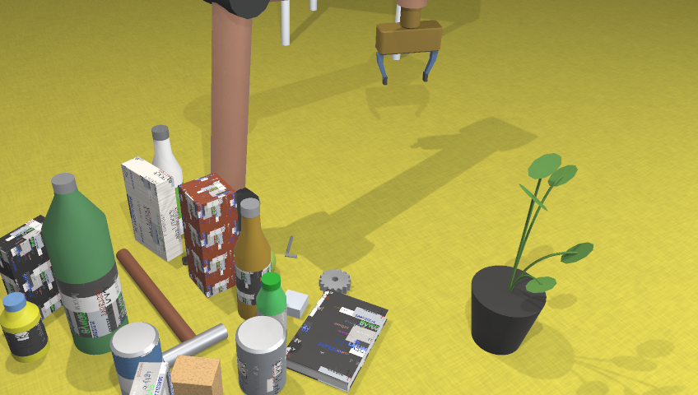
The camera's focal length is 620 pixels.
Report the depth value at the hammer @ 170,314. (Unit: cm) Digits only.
104.3
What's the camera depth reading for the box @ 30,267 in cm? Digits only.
99.0
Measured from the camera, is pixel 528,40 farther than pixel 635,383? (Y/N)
Y
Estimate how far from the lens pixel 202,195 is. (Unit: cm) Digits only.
101.6
